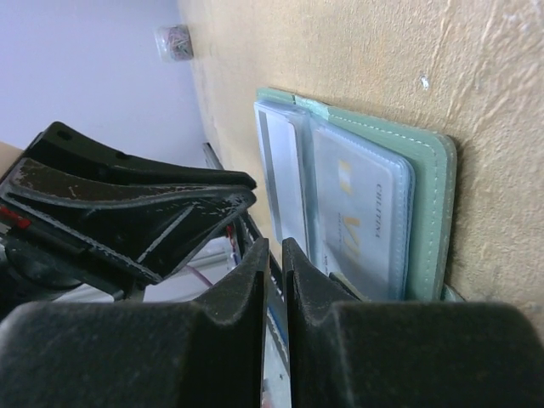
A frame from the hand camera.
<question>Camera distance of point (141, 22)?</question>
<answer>Estimated at 65.2 centimeters.</answer>
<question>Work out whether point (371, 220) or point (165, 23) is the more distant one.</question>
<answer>Point (165, 23) sits farther back.</answer>
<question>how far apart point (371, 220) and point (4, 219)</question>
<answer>About 17.2 centimeters, straight-line.</answer>
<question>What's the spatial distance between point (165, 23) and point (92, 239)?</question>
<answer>It's about 63.5 centimeters.</answer>
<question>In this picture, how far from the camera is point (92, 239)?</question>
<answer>Point (92, 239) sits about 17.9 centimeters away.</answer>
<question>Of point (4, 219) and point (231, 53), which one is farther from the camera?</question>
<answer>point (231, 53)</answer>
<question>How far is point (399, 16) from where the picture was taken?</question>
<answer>I'd estimate 8.4 centimeters.</answer>
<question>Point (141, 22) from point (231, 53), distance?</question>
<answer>They're about 49.4 centimeters apart.</answer>
